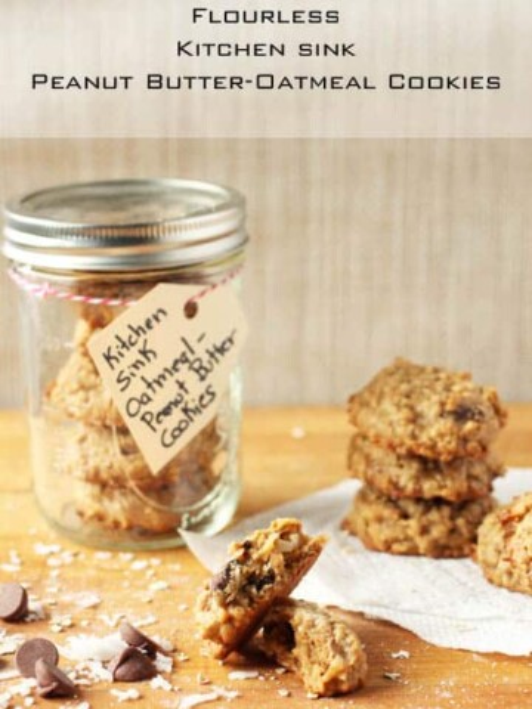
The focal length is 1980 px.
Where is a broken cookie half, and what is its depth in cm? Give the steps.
Pixel: (254, 582)
Edge pixels: (206, 638), (302, 528)
Span in pixels = √((302 - 206)² + (638 - 528)²) = 146 px
True span ≈ 4.9 cm
Depth = focal length · true span / span in pixels = 1980 · 4.9 / 146 = 66.5 cm
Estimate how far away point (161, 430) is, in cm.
74.2
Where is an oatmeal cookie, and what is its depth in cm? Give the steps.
Pixel: (427, 412)
Edge pixels: (349, 401), (504, 421)
Span in pixels = √((504 - 349)² + (421 - 401)²) = 156 px
True span ≈ 5.8 cm
Depth = focal length · true span / span in pixels = 1980 · 5.8 / 156 = 73.6 cm
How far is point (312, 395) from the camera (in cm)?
97.2
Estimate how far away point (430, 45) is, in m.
0.665
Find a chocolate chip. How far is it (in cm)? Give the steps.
Pixel: (132, 666)
Edge pixels: (108, 666), (154, 666)
Span in pixels = 154 - 108 = 46 px
True span ≈ 1.5 cm
Depth = focal length · true span / span in pixels = 1980 · 1.5 / 46 = 64.6 cm
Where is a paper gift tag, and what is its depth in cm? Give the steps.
Pixel: (170, 364)
Edge pixels: (139, 448), (197, 285)
Span in pixels = √((197 - 139)² + (448 - 285)²) = 173 px
True span ≈ 6.5 cm
Depth = focal length · true span / span in pixels = 1980 · 6.5 / 173 = 74.4 cm
